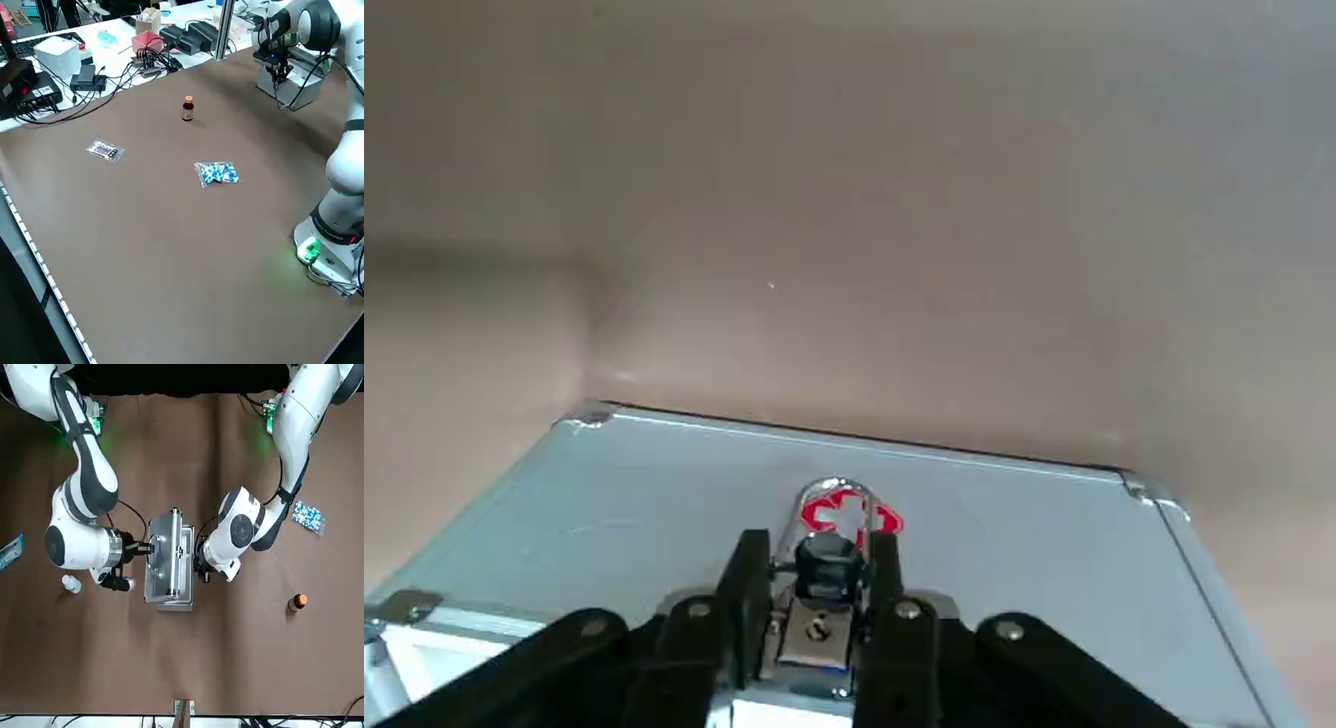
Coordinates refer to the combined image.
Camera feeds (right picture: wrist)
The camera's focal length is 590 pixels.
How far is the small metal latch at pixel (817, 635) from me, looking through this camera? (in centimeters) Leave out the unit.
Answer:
13.5
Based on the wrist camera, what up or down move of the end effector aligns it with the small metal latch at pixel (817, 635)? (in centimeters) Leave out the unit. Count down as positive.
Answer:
0.7
